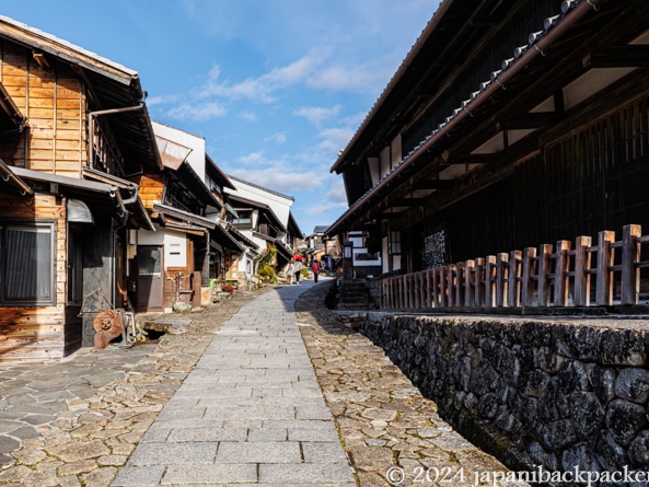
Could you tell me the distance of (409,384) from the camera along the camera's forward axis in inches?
304

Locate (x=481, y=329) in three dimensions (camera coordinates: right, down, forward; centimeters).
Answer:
(183, 101, 612)

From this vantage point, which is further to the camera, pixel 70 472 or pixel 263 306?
pixel 263 306

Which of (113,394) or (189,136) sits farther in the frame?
(189,136)

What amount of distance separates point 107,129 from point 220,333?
645cm

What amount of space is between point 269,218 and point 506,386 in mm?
40277

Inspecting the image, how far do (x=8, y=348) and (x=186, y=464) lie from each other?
7.61 metres

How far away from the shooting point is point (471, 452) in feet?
16.8

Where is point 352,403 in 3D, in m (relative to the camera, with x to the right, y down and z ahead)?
(0.37, 2.06, 6.81)

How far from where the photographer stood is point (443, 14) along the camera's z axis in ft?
30.5

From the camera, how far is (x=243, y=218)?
41.9 metres

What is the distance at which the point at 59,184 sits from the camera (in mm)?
10650

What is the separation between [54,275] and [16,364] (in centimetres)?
181

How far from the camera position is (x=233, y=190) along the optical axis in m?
43.1

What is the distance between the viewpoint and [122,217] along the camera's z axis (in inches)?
502

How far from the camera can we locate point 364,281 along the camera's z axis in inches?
874

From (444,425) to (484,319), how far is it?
1326 mm

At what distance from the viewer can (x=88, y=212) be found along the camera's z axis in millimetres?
11093

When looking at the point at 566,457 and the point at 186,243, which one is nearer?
the point at 566,457

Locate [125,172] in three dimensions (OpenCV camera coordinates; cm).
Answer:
(-681, -244, 1835)

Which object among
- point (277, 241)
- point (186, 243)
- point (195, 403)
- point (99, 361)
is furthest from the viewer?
point (277, 241)

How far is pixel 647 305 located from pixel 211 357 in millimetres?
7523

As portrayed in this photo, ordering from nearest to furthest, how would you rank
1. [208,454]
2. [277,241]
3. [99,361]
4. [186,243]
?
[208,454] < [99,361] < [186,243] < [277,241]
